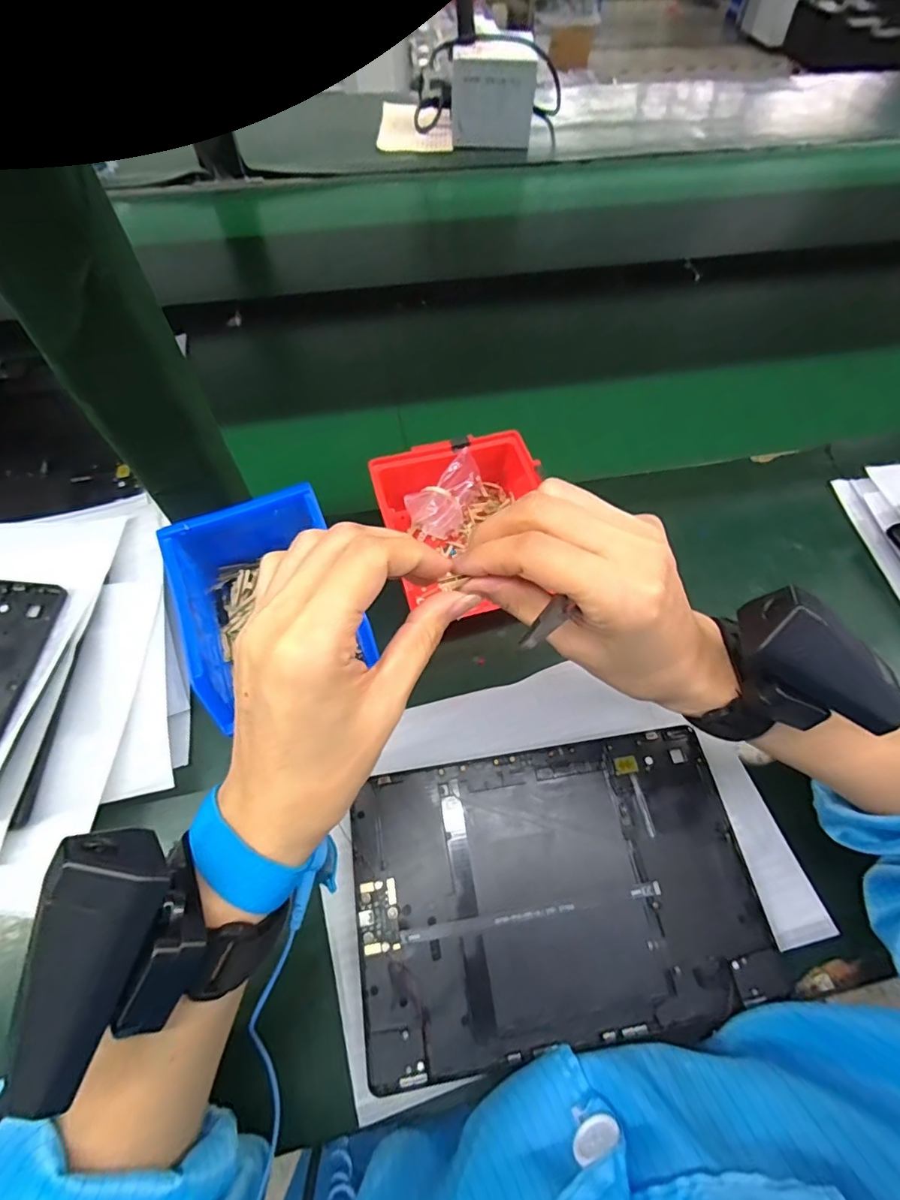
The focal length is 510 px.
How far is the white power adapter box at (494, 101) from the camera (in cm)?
79.1
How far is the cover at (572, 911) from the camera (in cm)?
30.7
